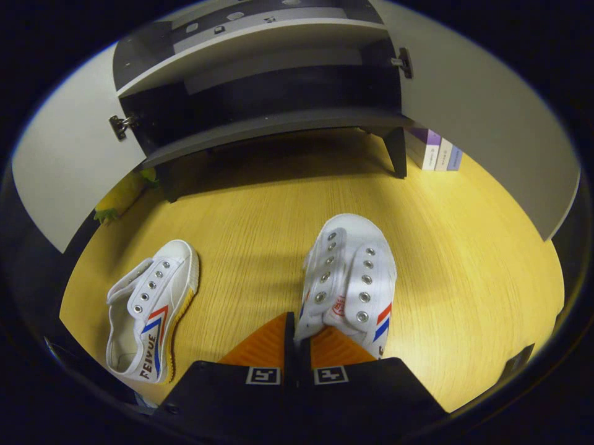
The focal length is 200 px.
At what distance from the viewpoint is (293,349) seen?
9.1 centimetres

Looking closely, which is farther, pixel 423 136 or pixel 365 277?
pixel 423 136

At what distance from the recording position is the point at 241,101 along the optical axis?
441 millimetres

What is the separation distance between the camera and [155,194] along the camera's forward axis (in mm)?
429

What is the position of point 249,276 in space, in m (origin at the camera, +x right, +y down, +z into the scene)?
(-0.057, 0.072, 0.221)

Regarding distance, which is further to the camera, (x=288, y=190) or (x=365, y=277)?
(x=288, y=190)

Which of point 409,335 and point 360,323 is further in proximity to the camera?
point 409,335

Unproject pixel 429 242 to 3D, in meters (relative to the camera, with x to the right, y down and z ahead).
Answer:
(0.171, 0.028, 0.212)

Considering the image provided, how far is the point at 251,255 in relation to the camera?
243 millimetres

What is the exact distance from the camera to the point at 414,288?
0.176m

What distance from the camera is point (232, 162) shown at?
0.455m

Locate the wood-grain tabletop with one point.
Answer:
(473,247)

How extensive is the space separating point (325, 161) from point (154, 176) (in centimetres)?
42.7

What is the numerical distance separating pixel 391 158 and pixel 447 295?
25.9 cm

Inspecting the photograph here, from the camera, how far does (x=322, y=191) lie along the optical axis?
31.3 centimetres

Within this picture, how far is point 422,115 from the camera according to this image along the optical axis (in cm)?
16.8

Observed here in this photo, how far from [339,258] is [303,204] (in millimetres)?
172

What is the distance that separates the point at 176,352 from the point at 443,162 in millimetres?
556
